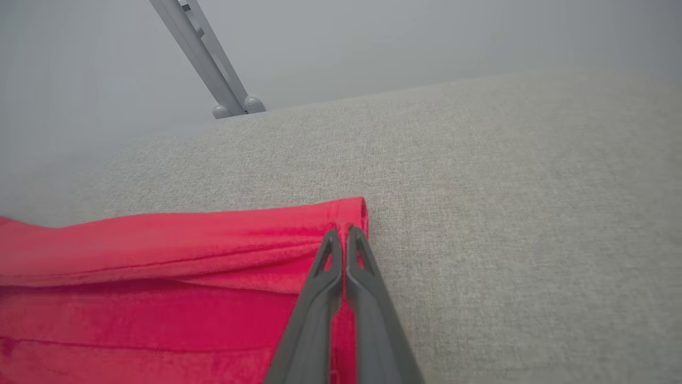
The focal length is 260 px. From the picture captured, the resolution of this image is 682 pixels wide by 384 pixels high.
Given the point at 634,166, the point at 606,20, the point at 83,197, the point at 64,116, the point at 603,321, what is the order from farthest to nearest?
the point at 64,116
the point at 606,20
the point at 83,197
the point at 634,166
the point at 603,321

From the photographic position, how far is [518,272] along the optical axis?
0.121 metres

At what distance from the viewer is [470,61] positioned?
0.436 m

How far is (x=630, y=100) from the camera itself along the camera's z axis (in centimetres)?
17.3

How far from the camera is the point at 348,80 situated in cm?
49.3

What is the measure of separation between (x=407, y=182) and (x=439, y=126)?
0.206 feet

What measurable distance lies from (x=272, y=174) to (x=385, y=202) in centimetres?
9.4

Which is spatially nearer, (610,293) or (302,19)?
(610,293)

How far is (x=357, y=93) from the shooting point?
20.19 inches

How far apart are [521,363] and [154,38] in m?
0.663

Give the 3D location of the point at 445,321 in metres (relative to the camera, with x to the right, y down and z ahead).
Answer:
(0.046, 0.048, 0.115)

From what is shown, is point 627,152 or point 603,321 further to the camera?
point 627,152

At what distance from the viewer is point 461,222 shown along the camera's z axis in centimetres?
14.3

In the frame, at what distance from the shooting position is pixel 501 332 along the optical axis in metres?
0.108

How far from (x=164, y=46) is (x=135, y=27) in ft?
0.172

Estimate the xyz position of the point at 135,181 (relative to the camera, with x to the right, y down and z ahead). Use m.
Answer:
(-0.195, -0.030, 0.247)

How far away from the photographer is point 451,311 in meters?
0.117
